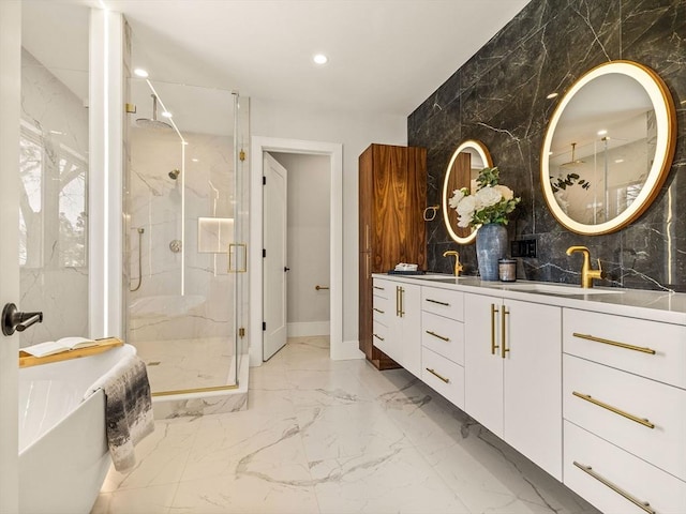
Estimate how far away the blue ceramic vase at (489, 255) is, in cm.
204.9
